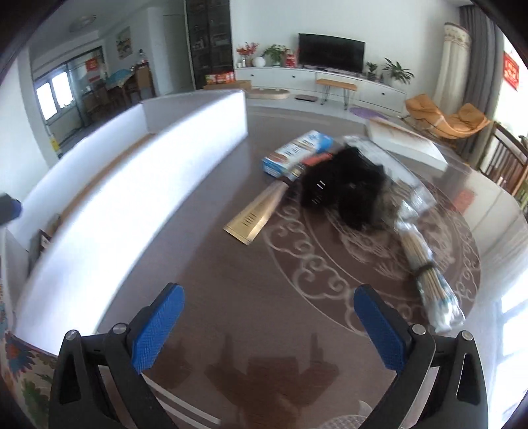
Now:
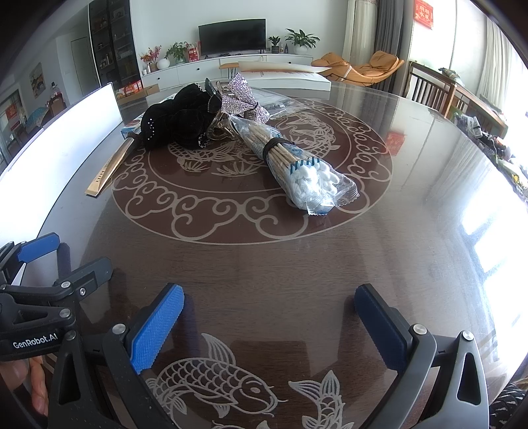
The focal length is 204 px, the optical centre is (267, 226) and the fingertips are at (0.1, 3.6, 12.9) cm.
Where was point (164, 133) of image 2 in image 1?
[329, 200]
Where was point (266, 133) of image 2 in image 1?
[423, 250]
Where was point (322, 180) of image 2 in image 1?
[451, 310]
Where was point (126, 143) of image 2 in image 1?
[277, 186]
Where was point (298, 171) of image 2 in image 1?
[443, 307]
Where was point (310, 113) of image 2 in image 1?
[437, 209]
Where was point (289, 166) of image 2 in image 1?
[438, 299]
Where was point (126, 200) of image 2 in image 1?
[292, 269]
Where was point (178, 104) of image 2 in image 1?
[345, 170]
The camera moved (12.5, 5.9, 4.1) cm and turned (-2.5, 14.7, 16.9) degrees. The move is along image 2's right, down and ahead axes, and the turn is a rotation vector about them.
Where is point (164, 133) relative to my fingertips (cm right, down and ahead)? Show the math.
In image 1: (329, 200)
Lens distortion: too large to triangulate
Estimated depth ≈ 20.6 cm
Right of the camera ≈ -12.5 cm
Down from the camera ≈ -11.3 cm
From the fingertips = (right, down, depth) − fingertips = (-12.5, -11.3, 20.6) − (0.1, 3.6, 12.9) = (-12.6, -14.9, 7.7) cm
Would the fingertips close on that exact spot? no
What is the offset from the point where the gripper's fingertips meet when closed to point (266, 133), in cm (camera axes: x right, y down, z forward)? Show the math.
In image 1: (423, 250)
Lens distortion: too large to triangulate
Estimated depth ≈ 17.1 cm
Right of the camera ≈ -0.1 cm
Down from the camera ≈ -8.5 cm
From the fingertips = (right, down, depth) − fingertips = (-0.1, -8.5, 17.1) − (0.1, 3.6, 12.9) = (-0.2, -12.1, 4.2) cm
Would the fingertips close on that exact spot? no
